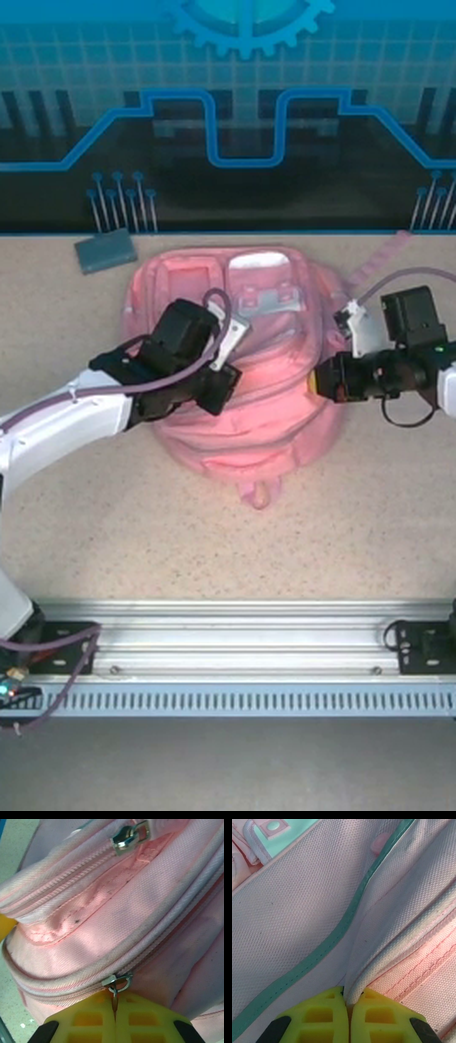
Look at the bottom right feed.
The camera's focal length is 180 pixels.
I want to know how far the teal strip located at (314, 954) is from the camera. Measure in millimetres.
129 mm
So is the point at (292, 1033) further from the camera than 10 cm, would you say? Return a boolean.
false
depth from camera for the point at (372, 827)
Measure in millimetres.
142 mm
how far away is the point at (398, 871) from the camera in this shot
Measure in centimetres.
10.9 cm
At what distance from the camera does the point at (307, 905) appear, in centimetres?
13.6 cm
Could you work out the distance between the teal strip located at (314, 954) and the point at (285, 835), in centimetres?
11.1 cm
